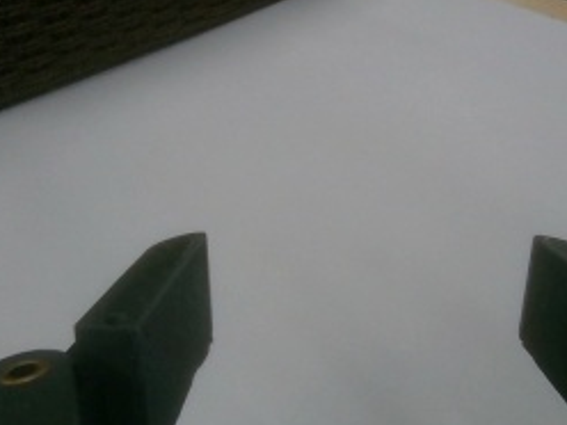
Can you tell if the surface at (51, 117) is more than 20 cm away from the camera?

Yes

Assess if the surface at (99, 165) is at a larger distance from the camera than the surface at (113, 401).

Yes

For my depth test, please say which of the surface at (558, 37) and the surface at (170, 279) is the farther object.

The surface at (558, 37) is the farther one.

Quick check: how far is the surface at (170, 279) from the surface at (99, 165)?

~26.3 cm

